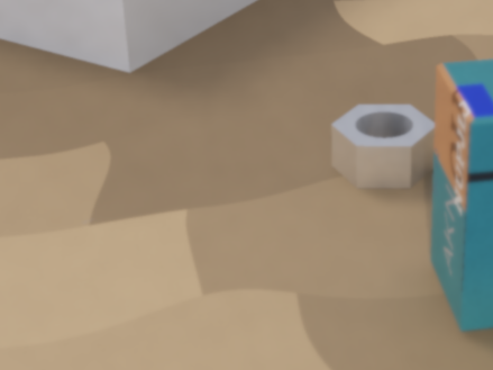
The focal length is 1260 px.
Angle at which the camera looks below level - 29°
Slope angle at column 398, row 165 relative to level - 90°
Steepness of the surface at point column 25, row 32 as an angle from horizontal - 90°
